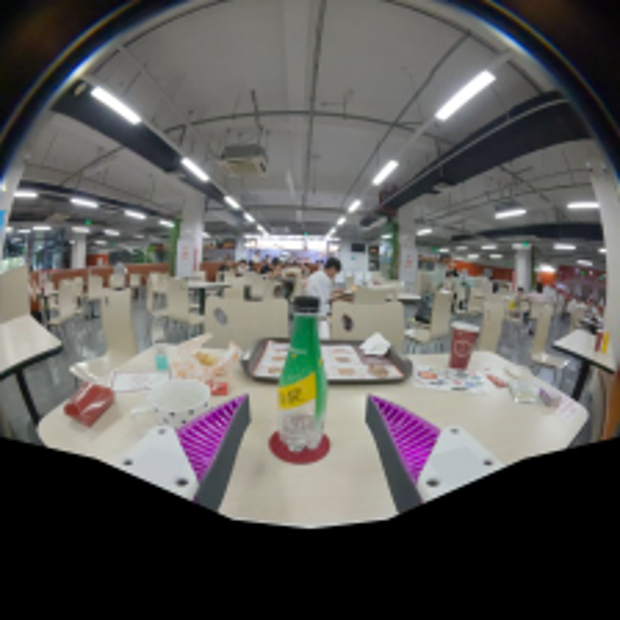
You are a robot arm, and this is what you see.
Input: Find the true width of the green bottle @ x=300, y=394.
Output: 47mm.
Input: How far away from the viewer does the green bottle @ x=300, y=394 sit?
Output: 264mm.
